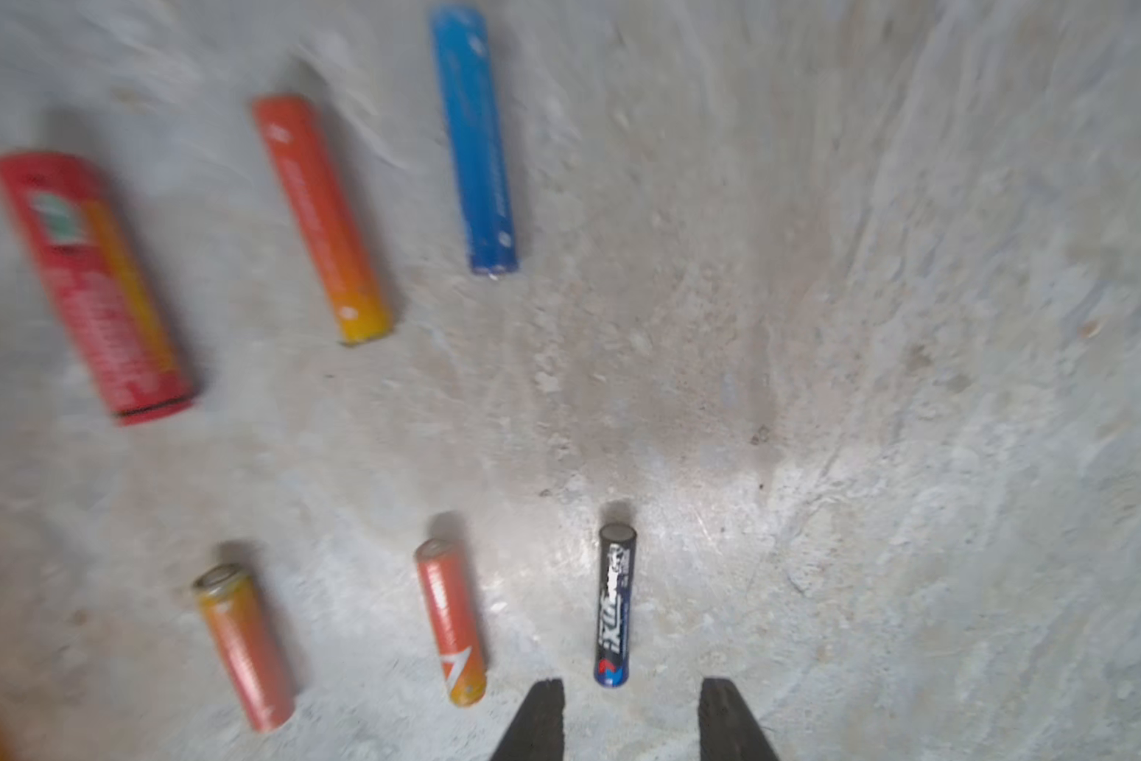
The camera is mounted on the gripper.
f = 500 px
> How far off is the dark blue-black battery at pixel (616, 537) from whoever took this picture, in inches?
Maybe 5.1 inches.
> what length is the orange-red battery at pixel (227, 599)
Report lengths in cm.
About 4.5 centimeters.
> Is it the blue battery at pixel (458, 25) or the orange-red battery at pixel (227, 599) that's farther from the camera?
Looks like the orange-red battery.
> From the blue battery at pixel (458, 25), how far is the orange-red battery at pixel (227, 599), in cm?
It comes to 13.2 centimeters.
